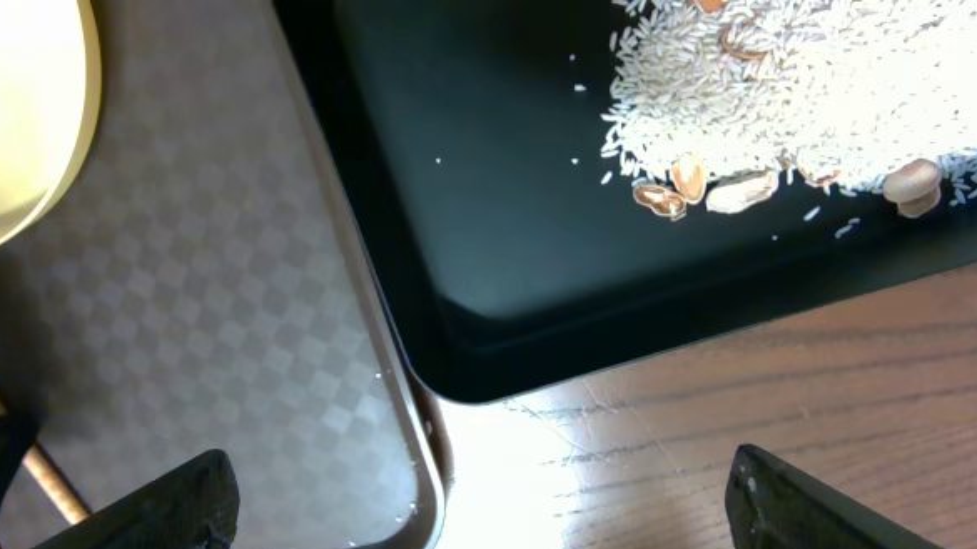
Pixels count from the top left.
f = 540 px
[INFO] the black tray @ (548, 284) fingertip range: 0.149 meters
[INFO] the round yellow plate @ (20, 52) side relative to gripper (left/right): Left
[INFO] the round yellow plate forward offset from the fingertips along the approach axis: 0.186 meters
